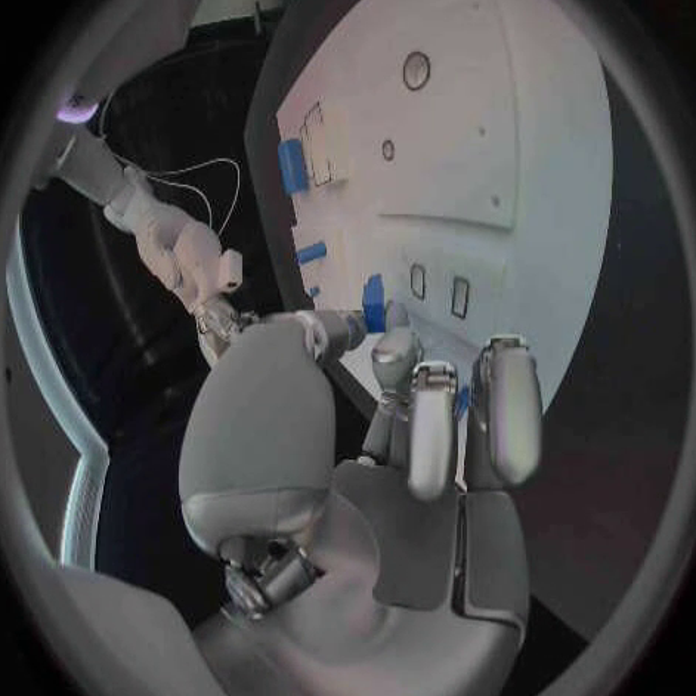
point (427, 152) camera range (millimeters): 95
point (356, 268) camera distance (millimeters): 216
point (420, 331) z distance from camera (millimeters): 177
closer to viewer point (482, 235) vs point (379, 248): point (482, 235)
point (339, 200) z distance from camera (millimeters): 200
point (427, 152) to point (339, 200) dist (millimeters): 126
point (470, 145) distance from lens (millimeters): 73
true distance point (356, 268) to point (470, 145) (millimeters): 154
